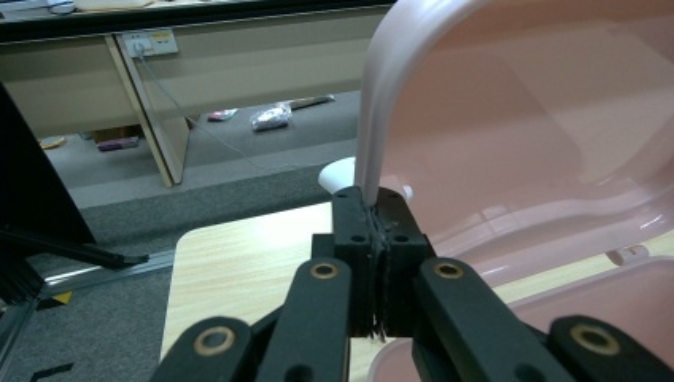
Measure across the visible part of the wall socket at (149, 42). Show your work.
Real span ~ 16.3 cm
Endpoints: (126, 44), (175, 40)
Apparent span = sqrt((175 - 126)**2 + (44 - 40)**2) = 49 px
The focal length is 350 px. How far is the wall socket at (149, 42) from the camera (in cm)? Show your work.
Depth = focal length * real span / apparent span = 350 * 16.3 / 49 = 116.4 cm
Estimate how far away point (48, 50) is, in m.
1.15
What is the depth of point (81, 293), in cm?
109.7
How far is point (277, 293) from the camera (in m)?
0.35
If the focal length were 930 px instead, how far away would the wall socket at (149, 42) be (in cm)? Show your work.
Depth = focal length * real span / apparent span = 930 * 16.3 / 49 = 309.4 cm
